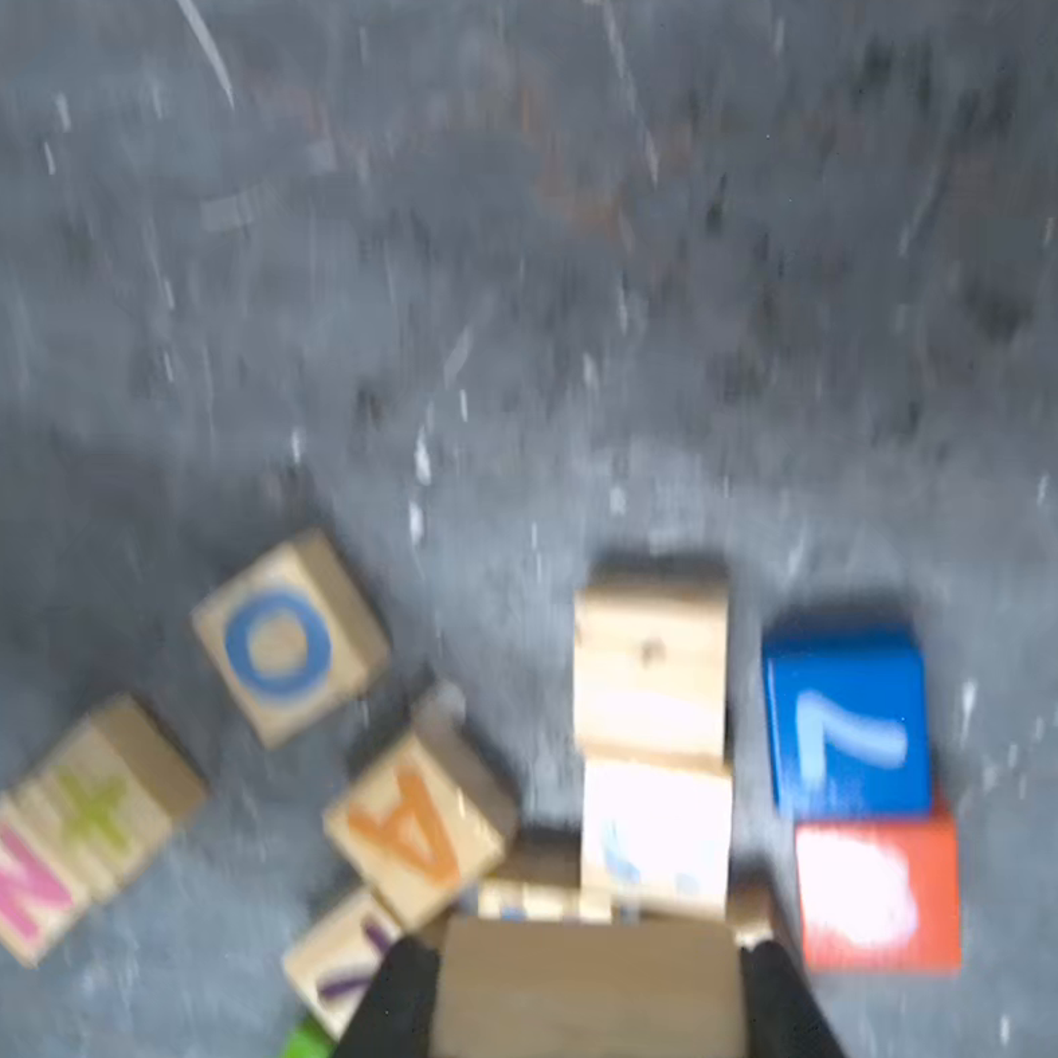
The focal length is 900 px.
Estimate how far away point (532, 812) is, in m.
0.199
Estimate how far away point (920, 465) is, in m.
0.173
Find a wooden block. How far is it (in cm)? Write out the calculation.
Pixel: (654, 629)
Endpoints: (648, 756), (653, 583)
Span in the image = sqrt((653 - 648)^2 + (756 - 583)^2) = 173 px
Real span ≈ 3.2 cm
Distance from the camera = focal length * real span / span in the image = 900 * 3.2 / 173 = 16.6 cm
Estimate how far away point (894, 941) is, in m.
0.175
